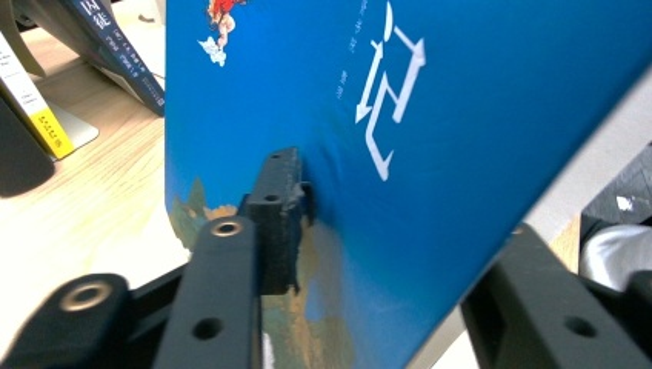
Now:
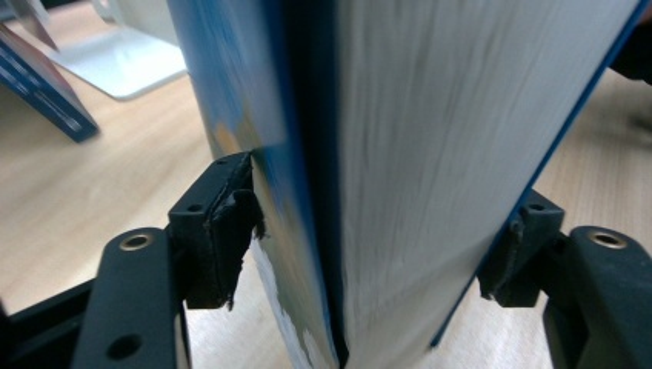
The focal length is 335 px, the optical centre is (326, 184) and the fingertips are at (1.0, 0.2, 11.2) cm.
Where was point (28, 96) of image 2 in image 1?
[134, 79]
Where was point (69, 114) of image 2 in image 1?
[160, 96]
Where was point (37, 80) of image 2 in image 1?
[144, 69]
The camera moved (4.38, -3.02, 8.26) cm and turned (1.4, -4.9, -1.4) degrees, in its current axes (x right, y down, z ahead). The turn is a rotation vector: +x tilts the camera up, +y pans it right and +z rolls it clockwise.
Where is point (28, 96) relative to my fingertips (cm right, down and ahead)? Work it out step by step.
In image 1: (134, 79)
Lens distortion: small
Without the rotation = (134, 79) rotated by (-1.4, 4.9, 1.4) degrees = (174, 88)
Disparity in x = 174 - 28 = 146 px
Pixels from centre = 174 - 326 = -152 px
Depth = (focal length * move right - pixels from centre * move ahead) / disparity = (335 * 4.38 - (-152) * 8.26) / 146 = (1467.3 - (-1255.52)) / 146 = 2722.82 / 146 = 18.6 cm
Right of the camera: about -16.7 cm
Down from the camera: about -5.0 cm
Offset = (right, down, depth) - fingertips = (-16.7, -5.0, 18.6) - (1.0, 0.2, 11.2) = (-17.7, -5.2, 7.4) cm
Between the fingers? no
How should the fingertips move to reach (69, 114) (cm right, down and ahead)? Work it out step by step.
In image 1: (160, 96)
Lens distortion: small
Without the rotation = (160, 96) rotated by (-1.4, 4.9, 1.4) degrees = (197, 104)
Disparity in x = 197 - 69 = 128 px
Pixels from centre = 197 - 326 = -129 px
Depth = (focal length * move right - pixels from centre * move ahead) / disparity = (335 * 4.38 - (-129) * 8.26) / 128 = (1467.3 - (-1065.54)) / 128 = 2532.84 / 128 = 19.8 cm
Right of the camera = (x - centre x) * depth / focal length = (69 - 326) * 19.8 / 335 = -15.2 cm
Down from the camera = (y - centre y) * depth / focal length = (114 - 184) * 19.8 / 335 = -4.1 cm
Offset = (right, down, depth) - fingertips = (-15.2, -4.1, 19.8) - (1.0, 0.2, 11.2) = (-16.2, -4.3, 8.6) cm
Between the fingers? no
